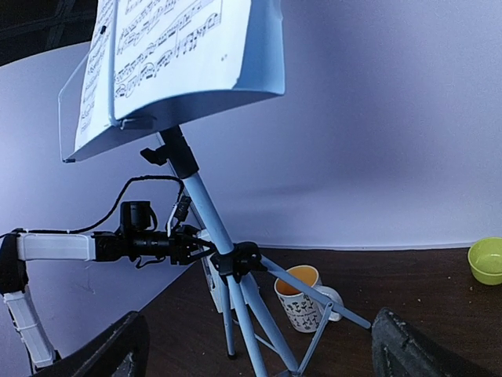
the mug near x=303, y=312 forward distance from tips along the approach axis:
258 mm
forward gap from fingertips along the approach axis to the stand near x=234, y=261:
164 mm
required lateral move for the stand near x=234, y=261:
Left
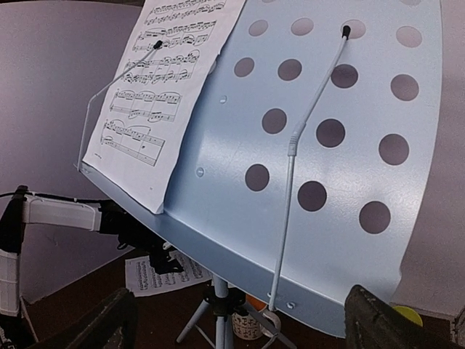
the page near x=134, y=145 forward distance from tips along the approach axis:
180 mm
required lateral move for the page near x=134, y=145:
Left
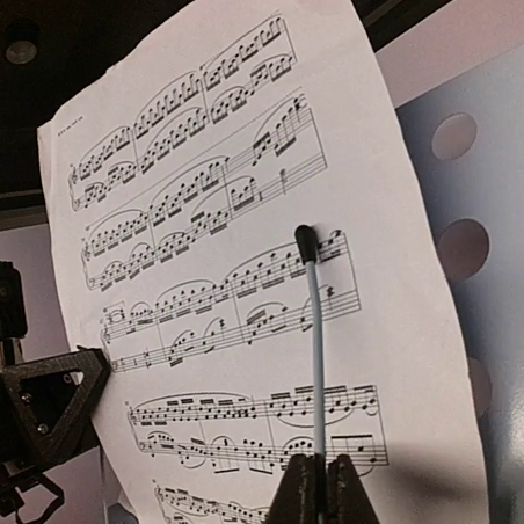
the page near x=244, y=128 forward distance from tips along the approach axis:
80 mm
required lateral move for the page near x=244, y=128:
Left
